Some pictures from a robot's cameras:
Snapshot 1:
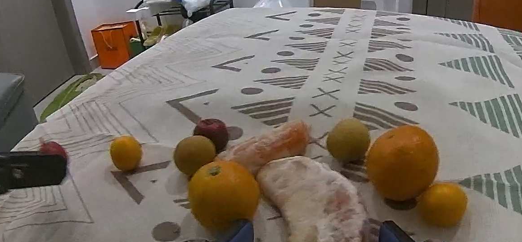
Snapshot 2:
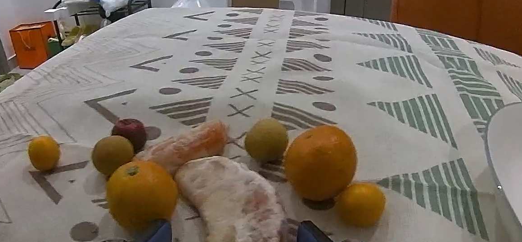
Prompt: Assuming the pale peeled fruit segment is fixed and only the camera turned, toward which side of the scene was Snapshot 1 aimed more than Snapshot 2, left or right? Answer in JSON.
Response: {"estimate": "left"}

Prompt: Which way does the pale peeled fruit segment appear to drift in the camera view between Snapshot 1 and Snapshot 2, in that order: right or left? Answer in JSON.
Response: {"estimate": "left"}

